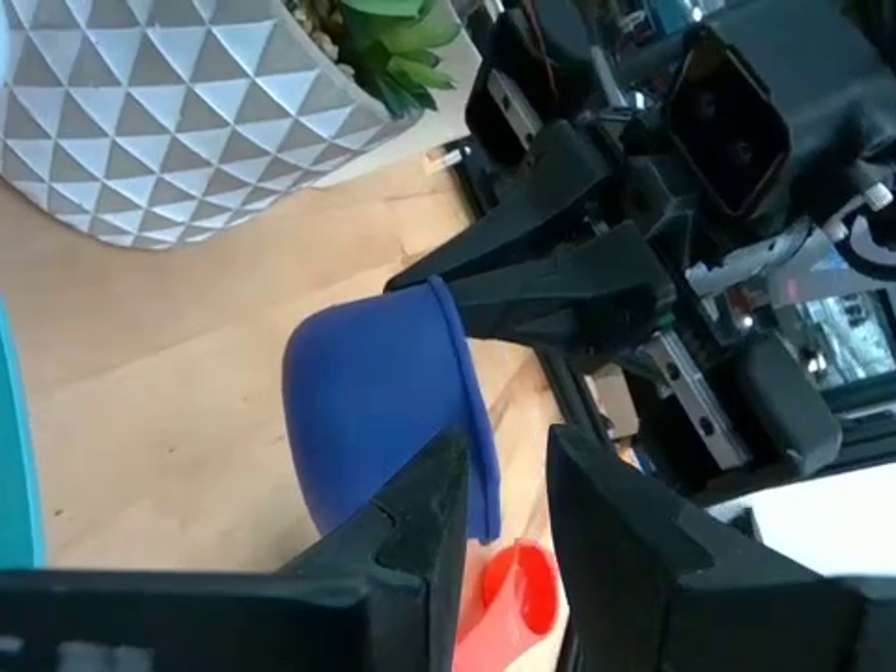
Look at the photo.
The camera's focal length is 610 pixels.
How far must the jaws travel forward to reach the level of the navy cup near <381, 422>? 38 mm.
What's the left-right separation from the fingertips to the navy cup near <381, 422>? Left: 27 mm.
